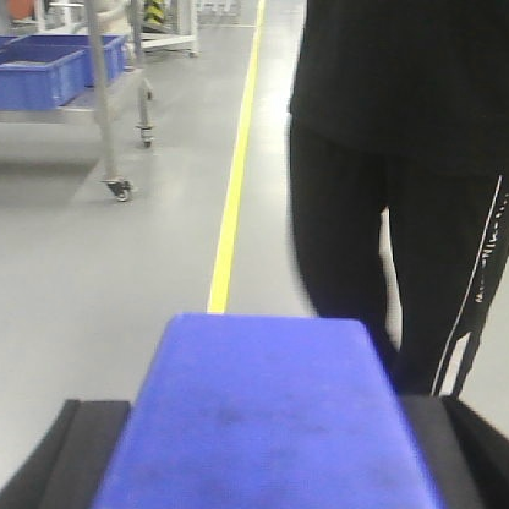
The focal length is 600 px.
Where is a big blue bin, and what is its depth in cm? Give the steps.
Position in the image: (267, 468)
Edge pixels: (115, 450), (417, 450)
Apparent size = 417 - 115 = 302 px
Physical size ≈ 4.2 cm
Distance = focal length · physical size / apparent size = 600 · 4.2 / 302 = 8.3 cm
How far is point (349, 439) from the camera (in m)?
0.085
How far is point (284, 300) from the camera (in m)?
1.937
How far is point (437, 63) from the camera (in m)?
0.820
